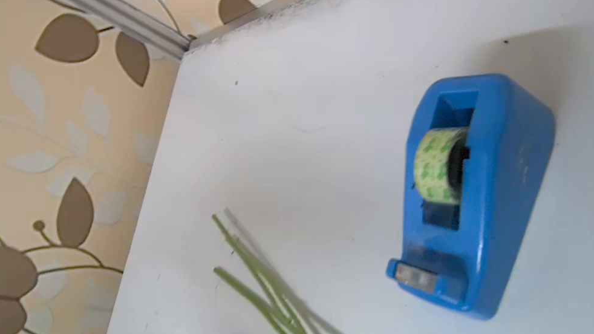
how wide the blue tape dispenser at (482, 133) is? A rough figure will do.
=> 7 centimeters, roughly.
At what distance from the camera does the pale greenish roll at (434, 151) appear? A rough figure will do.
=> Approximately 20 centimeters.
